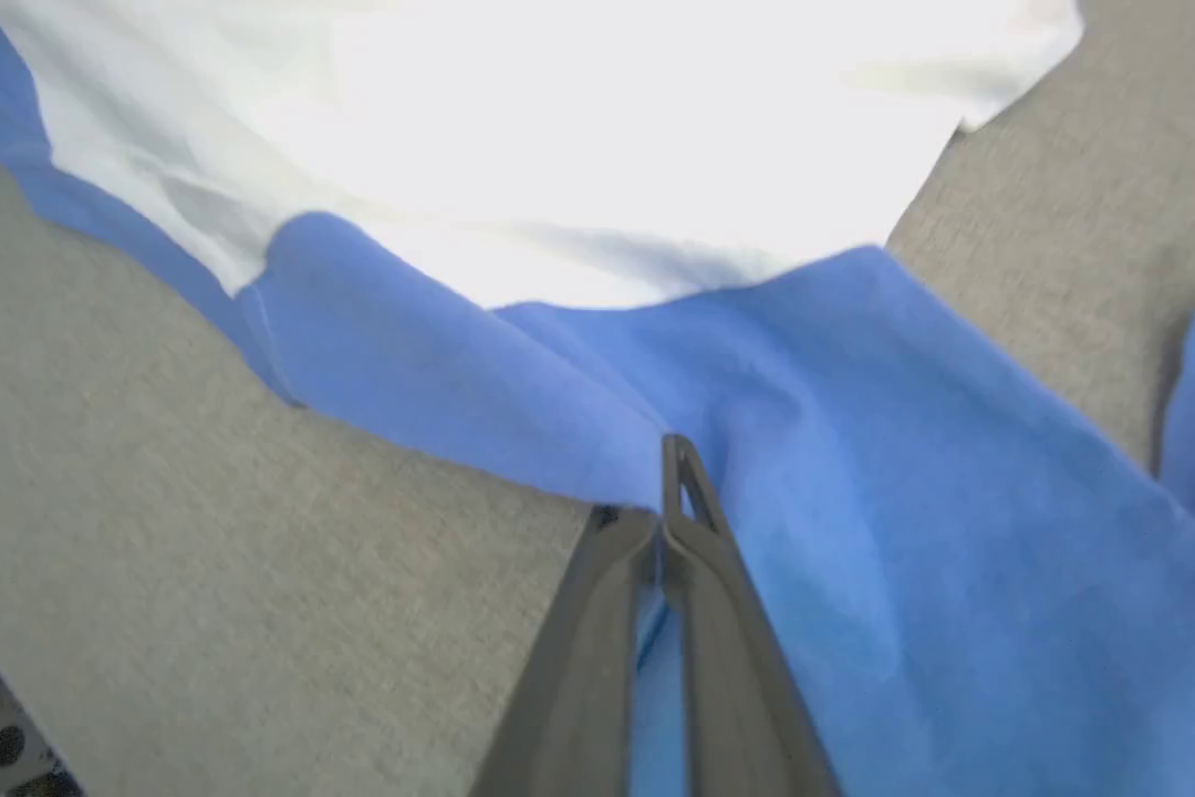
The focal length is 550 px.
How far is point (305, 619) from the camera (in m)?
0.138
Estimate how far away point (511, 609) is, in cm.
13.4
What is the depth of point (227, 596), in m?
0.142
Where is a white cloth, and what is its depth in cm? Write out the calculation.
Pixel: (598, 153)
Edge pixels: (52, 153), (938, 153)
Span in pixels = 938 - 52 = 886 px
True span: about 29.3 cm
Depth = focal length * true span / span in pixels = 550 * 29.3 / 886 = 18.2 cm
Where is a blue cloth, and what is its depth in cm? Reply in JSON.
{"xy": [913, 441], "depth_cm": 14.1}
